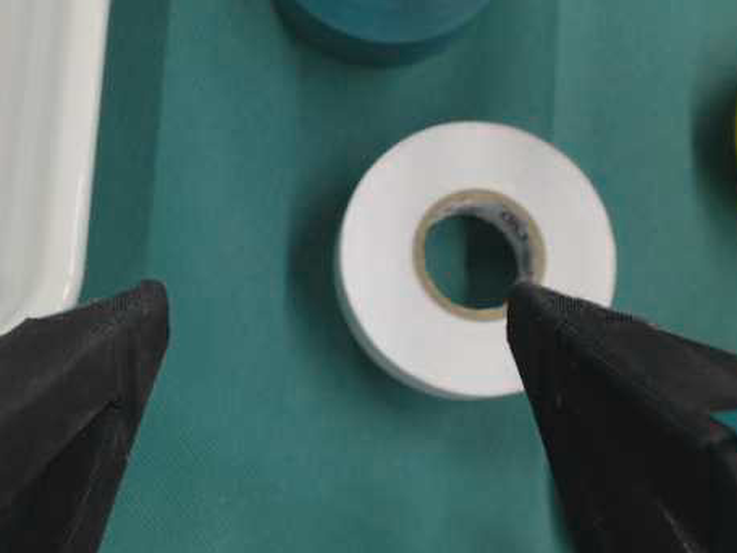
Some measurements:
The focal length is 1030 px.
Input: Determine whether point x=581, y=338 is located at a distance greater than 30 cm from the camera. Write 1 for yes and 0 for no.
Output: 0
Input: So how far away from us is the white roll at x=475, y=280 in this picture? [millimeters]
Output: Roughly 296 mm.
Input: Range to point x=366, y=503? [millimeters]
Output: Somewhere near 279 mm.
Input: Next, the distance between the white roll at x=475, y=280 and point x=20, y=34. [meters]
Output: I get 0.147 m.
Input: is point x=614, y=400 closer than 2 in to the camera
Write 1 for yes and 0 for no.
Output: 0
